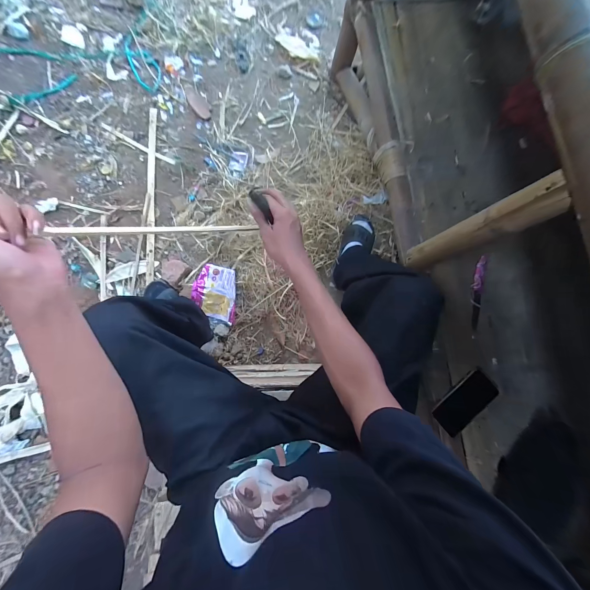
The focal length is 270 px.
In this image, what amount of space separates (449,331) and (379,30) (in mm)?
845

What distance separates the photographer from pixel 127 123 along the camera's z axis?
3.095 ft

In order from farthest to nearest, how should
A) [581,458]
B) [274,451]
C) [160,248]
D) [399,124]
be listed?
[160,248] > [399,124] > [581,458] > [274,451]

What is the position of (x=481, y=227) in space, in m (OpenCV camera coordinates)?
(0.318, -0.116, 0.454)

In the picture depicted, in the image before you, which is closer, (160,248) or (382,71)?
(382,71)

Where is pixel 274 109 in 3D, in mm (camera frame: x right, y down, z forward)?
(-78, -694, 997)

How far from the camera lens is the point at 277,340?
895 millimetres

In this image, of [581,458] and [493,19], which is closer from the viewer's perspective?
[581,458]

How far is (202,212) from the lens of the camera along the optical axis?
0.926 meters

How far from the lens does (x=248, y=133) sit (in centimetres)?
98.3

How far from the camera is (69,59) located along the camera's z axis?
95.4 cm

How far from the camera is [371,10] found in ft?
2.461

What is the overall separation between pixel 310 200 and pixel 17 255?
2.677 feet

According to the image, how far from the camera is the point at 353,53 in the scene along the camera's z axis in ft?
3.012

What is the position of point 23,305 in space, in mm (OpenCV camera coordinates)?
(-249, 9, 244)

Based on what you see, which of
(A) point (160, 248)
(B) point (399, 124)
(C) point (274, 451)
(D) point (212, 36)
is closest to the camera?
(C) point (274, 451)

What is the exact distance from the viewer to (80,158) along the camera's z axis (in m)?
0.917

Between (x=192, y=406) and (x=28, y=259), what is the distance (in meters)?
0.289

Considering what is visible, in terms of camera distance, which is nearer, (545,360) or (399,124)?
(545,360)

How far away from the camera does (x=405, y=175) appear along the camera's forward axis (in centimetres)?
71.9

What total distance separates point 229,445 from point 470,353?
0.593m

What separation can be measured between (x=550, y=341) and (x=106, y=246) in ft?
4.131
